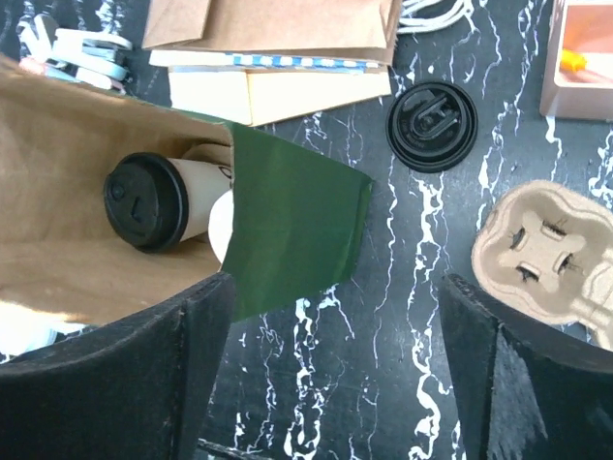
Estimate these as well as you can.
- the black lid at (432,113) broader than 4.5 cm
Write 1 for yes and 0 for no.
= 1
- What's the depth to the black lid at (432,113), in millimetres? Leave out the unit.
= 401
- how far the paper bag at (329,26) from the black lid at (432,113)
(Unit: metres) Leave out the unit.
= 0.130
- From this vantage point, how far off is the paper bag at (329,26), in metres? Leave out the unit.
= 0.402
